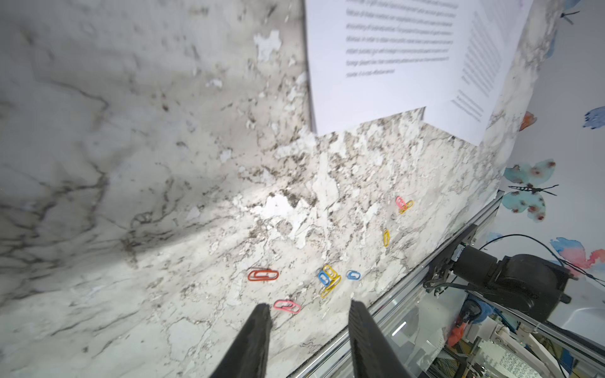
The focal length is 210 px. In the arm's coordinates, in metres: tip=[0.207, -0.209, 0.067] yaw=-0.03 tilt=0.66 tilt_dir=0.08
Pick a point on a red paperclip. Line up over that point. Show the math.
Red paperclip: pixel (267, 274)
Going straight down, the gripper lands at: (249, 245)
Error right in the picture ≈ 0.011 m
Error up in the picture ≈ -0.030 m
Picture right, in the arm's axes = (cos(yaw), sin(yaw)) = (cos(-0.03), sin(-0.03)) = (1.000, -0.030)
Picture up, in the arm's axes = (-sin(yaw), cos(yaw)) = (0.030, 1.000)
Move = error right * picture right + error up * picture up = 0.011 * (1.000, -0.030) + (-0.030) * (0.030, 1.000) = (0.010, -0.030) m
New position = tip + move = (0.207, -0.209) + (0.010, -0.030) = (0.217, -0.239) m
Distance to move = sqrt(0.010^2 + (-0.030)^2) = 0.032 m
Lined up already (within 0.02 m)? 0.032 >= 0.02, so no
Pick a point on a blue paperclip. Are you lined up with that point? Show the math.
Blue paperclip: pixel (354, 274)
Going straight down, the gripper lands at: (249, 245)
Error right in the picture ≈ 0.112 m
Error up in the picture ≈ -0.086 m
Picture right, in the arm's axes = (cos(yaw), sin(yaw)) = (cos(-0.03), sin(-0.03)) = (1.000, -0.030)
Picture up, in the arm's axes = (-sin(yaw), cos(yaw)) = (0.030, 1.000)
Move = error right * picture right + error up * picture up = 0.112 * (1.000, -0.030) + (-0.086) * (0.030, 1.000) = (0.109, -0.089) m
New position = tip + move = (0.207, -0.209) + (0.109, -0.089) = (0.316, -0.298) m
Distance to move = sqrt(0.109^2 + (-0.089)^2) = 0.141 m
Lined up (within 0.02 m)? 0.141 >= 0.02, so no
